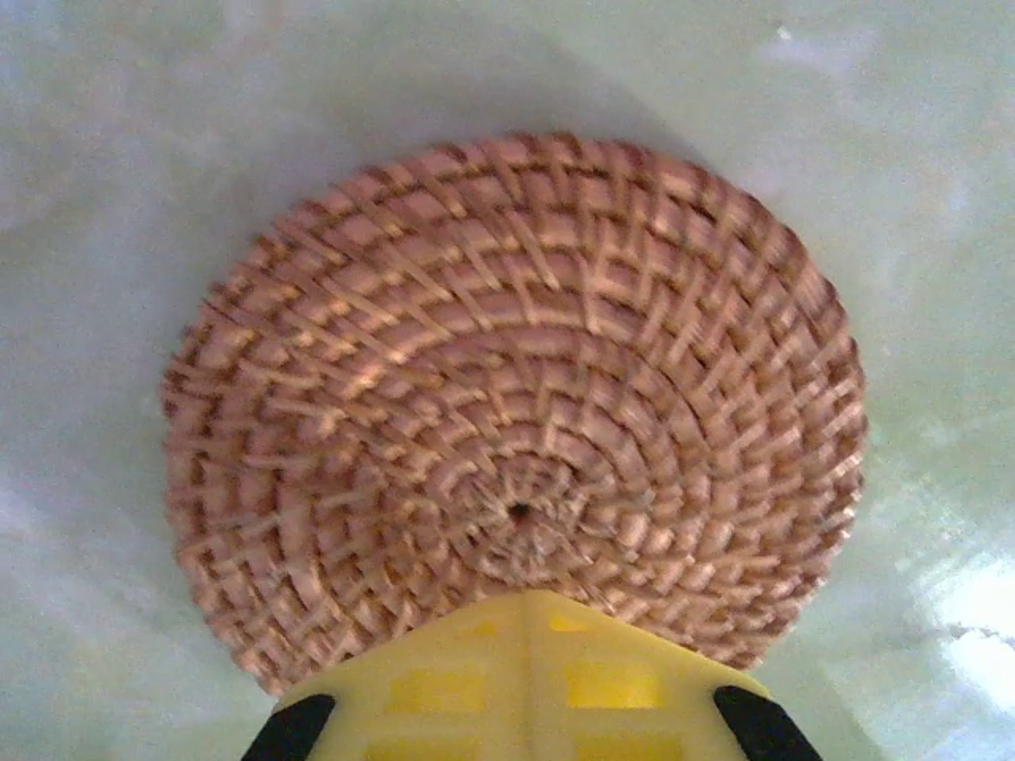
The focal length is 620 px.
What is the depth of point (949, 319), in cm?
9.6
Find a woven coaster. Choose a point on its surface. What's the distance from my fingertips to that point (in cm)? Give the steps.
Where the fingertips would meet: pixel (523, 623), depth ≈ 9.3 cm
Woven coaster: pixel (516, 405), depth ≈ 8.9 cm
Ahead = object depth − fingertip depth = 8.9 − 9.3 = -0.4 cm
Right of the fingertips ≈ -0.1 cm
Down from the fingertips ≈ -3.3 cm
Distance = √(ahead² + right² + down²) = √((-0.4)² + (-0.1)² + (-3.3)²) = 3.3 cm
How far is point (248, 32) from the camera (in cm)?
7.3
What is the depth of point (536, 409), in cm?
8.9
